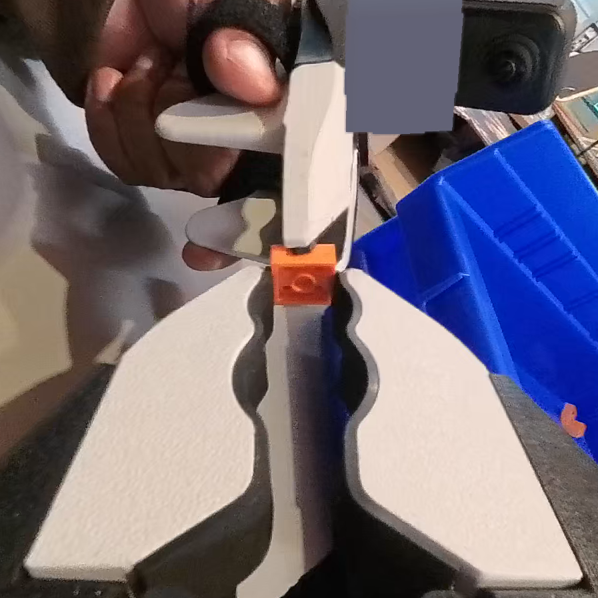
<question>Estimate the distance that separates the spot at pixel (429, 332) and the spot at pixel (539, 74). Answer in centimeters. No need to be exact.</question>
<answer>17 cm.</answer>
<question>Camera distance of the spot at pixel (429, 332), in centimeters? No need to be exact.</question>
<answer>10 cm.</answer>
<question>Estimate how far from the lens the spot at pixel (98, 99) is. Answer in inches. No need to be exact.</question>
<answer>8 in.</answer>
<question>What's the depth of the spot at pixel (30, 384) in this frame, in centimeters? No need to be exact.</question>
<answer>18 cm.</answer>
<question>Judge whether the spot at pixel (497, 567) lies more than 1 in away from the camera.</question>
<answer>Yes.</answer>
